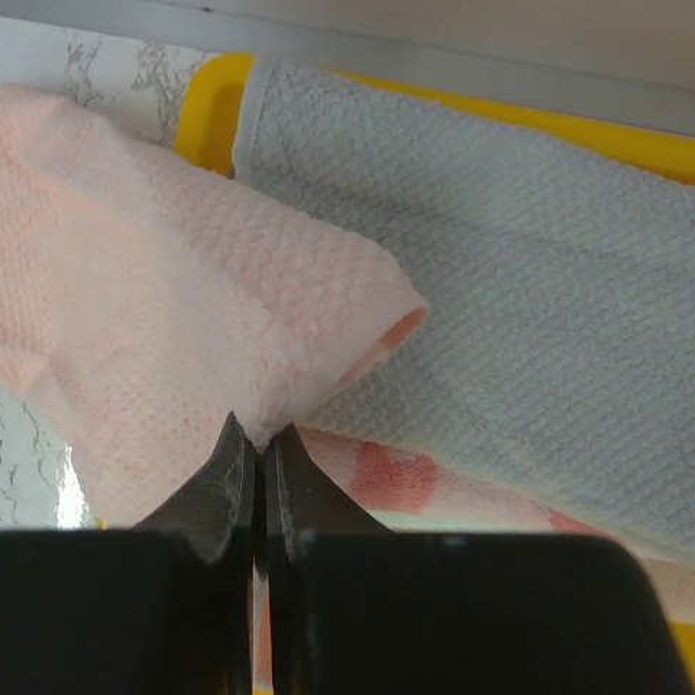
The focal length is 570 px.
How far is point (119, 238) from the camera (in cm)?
19.0
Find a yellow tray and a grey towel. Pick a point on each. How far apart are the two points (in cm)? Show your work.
Yellow tray: pixel (688, 159), depth ≈ 19.7 cm
Grey towel: pixel (566, 375), depth ≈ 19.9 cm
Difference across the image ≈ 8.7 cm
Depth difference = 19.9 - 19.7 = 0.2 cm
Straight-line distance = sqrt(difference across the image^2 + depth difference^2) = sqrt(8.7^2 + 0.2^2) = 8.7 cm
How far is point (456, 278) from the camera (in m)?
0.197
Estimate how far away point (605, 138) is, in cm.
19.9
